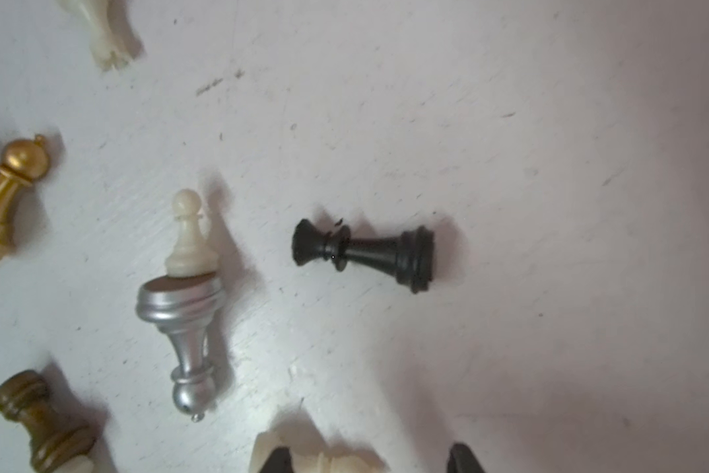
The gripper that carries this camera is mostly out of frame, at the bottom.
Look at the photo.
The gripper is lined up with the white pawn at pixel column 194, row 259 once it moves 6cm left and 2cm up.
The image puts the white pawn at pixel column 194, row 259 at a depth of 13cm.
